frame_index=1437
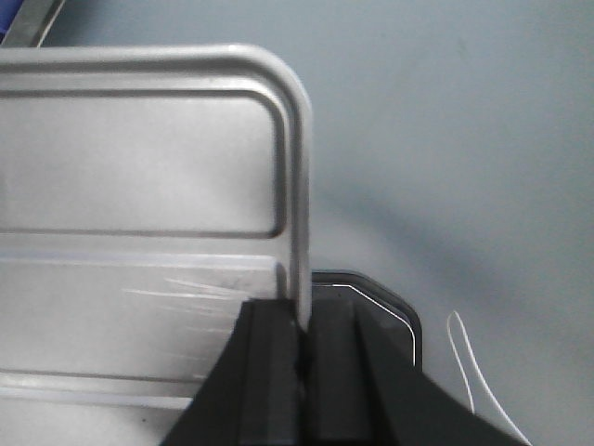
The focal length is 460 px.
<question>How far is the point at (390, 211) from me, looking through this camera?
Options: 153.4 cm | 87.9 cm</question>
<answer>87.9 cm</answer>
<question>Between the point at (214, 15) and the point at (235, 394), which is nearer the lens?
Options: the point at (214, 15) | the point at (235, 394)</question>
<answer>the point at (235, 394)</answer>
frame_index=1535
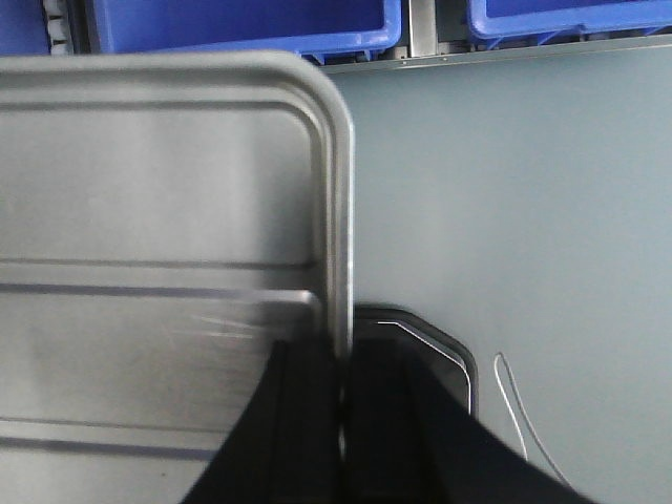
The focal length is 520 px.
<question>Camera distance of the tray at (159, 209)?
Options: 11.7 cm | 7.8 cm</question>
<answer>11.7 cm</answer>
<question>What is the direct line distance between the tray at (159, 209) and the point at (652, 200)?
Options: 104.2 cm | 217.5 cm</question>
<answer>104.2 cm</answer>
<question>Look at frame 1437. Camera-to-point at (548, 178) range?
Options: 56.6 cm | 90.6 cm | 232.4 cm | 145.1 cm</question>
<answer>90.6 cm</answer>
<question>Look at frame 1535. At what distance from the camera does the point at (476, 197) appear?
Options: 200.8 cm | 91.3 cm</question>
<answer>91.3 cm</answer>
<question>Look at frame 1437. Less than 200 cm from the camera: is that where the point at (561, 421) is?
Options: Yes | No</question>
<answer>Yes</answer>
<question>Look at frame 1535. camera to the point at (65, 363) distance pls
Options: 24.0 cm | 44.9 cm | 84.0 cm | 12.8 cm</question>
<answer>12.8 cm</answer>
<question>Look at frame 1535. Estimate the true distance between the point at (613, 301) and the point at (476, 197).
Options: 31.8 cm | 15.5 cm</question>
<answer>31.8 cm</answer>
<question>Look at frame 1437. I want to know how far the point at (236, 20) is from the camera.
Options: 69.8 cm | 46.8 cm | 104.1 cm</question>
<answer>104.1 cm</answer>
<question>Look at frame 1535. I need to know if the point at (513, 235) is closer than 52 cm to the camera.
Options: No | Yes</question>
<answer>No</answer>
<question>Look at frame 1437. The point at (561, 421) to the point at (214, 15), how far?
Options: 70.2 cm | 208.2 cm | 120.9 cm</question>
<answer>120.9 cm</answer>
